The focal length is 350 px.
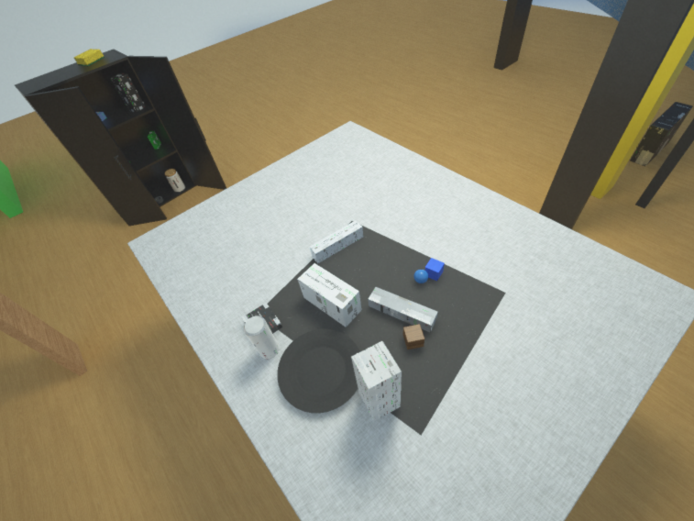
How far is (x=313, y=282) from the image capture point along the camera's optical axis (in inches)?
37.18

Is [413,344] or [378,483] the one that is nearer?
[378,483]

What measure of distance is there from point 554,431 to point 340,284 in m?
0.572

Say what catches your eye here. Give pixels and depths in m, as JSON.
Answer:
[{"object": "plate", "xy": [318, 371], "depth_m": 0.877}, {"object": "box", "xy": [336, 241], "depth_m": 1.095}, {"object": "cube", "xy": [435, 269], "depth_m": 0.996}]

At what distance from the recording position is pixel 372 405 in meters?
0.713

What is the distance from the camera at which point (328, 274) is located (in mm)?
957

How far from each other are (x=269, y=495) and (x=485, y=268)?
3.569 ft

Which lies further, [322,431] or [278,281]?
[278,281]

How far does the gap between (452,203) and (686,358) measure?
1171 millimetres

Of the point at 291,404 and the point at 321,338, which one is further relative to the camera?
the point at 321,338

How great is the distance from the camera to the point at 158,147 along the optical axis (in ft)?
7.609

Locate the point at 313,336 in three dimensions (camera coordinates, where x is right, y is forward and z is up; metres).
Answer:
(-0.089, 0.930, -0.199)

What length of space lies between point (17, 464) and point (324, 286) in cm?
154.5

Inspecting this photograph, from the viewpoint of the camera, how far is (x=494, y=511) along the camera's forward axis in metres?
0.669

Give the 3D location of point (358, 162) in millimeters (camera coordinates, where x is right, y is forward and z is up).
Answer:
(49, 1428, 394)

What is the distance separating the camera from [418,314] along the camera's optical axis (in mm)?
911

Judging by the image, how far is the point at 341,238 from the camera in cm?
109.9

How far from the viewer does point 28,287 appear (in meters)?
2.047
